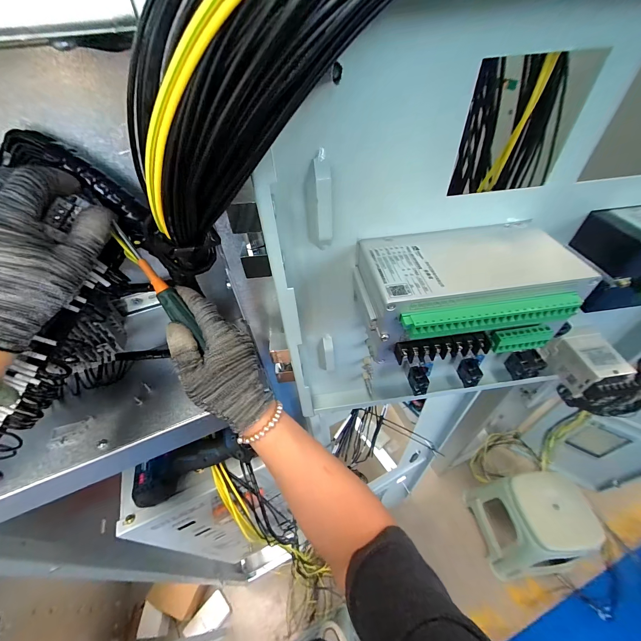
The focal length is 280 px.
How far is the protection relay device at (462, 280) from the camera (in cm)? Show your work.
Edge pixels: (368, 348), (599, 274)
Physical size ≈ 19.1 cm
Size in the image = √((599 − 368)² + (348 − 274)²) = 243 px
Depth = focal length × physical size ÷ size in the image = 280 × 19.1 ÷ 243 = 22.0 cm
